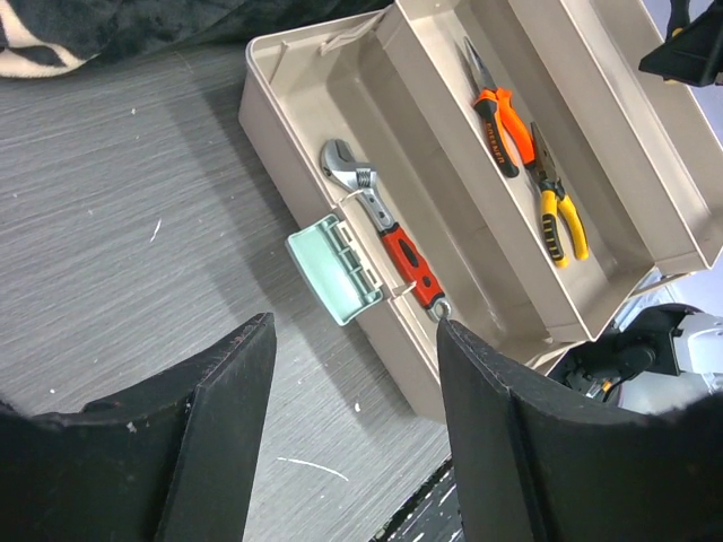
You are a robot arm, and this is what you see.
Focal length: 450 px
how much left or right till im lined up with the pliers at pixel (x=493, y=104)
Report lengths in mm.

139 to the right

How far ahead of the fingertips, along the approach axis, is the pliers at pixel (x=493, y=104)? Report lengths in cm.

35.2

